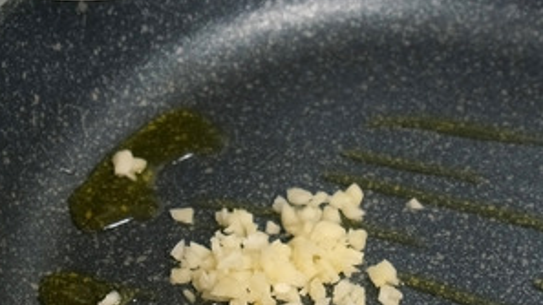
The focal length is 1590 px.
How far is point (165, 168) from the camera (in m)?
0.506
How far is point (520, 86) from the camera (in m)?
0.528
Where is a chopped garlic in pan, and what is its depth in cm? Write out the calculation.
Location: (286, 267)
Endpoints: (172, 280), (388, 262)
Apparent span = sqrt((388 - 172)^2 + (280 - 262)^2) = 217 px
True span ≈ 6.3 cm
Depth = focal length * true span / apparent span = 1590 * 6.3 / 217 = 46.2 cm
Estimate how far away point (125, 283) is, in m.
0.468
